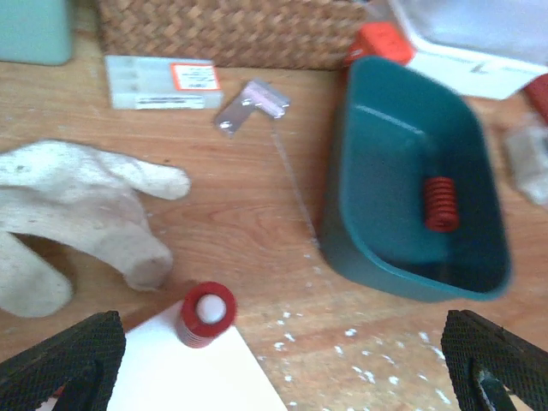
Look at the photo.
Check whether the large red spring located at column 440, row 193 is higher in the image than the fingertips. yes
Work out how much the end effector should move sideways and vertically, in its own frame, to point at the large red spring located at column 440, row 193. 16 cm to the right, 6 cm down
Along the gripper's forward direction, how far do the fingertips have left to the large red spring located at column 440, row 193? 25 cm
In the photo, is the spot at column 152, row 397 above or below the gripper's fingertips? below
